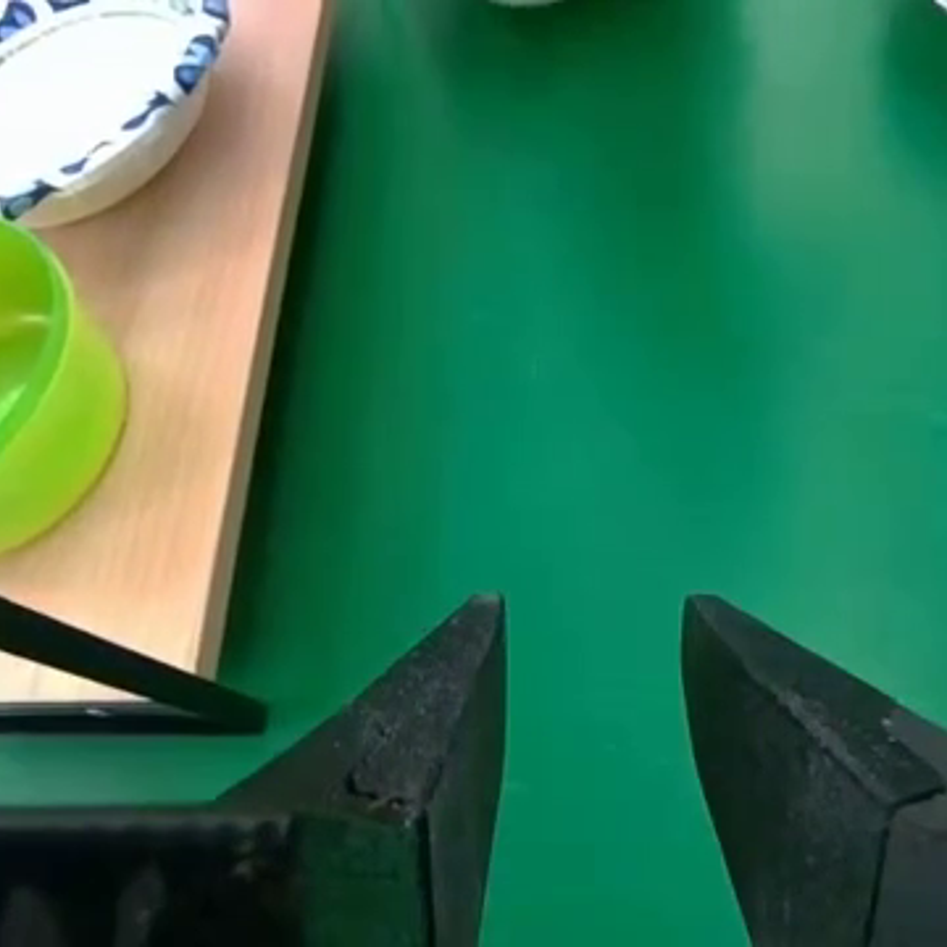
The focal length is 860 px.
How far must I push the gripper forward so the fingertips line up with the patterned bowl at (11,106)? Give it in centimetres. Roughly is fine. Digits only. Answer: 32
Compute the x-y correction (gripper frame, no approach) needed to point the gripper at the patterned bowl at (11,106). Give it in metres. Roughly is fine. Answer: left: 0.24 / up: 0.08
